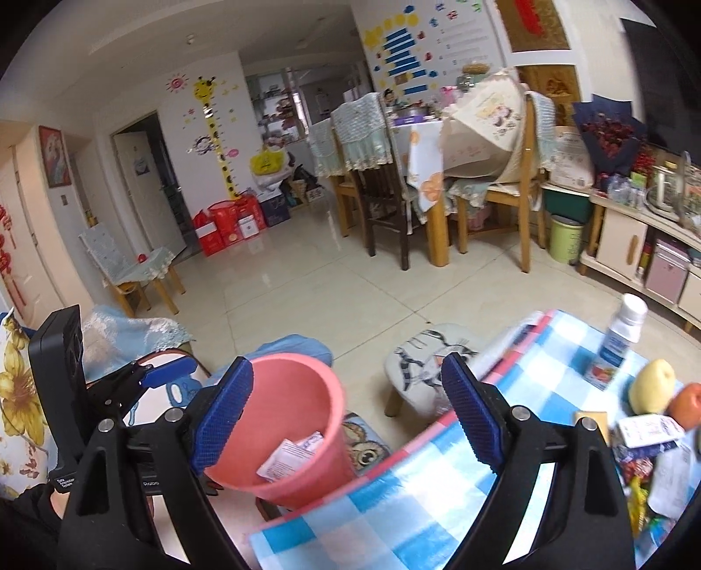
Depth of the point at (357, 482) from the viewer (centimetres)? 24.4
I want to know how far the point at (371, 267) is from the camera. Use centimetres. 160.2
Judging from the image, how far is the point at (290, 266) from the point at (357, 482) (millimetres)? 1741
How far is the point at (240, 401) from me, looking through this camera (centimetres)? 9.6
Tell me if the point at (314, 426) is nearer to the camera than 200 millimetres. No.
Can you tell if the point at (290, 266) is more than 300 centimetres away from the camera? No.
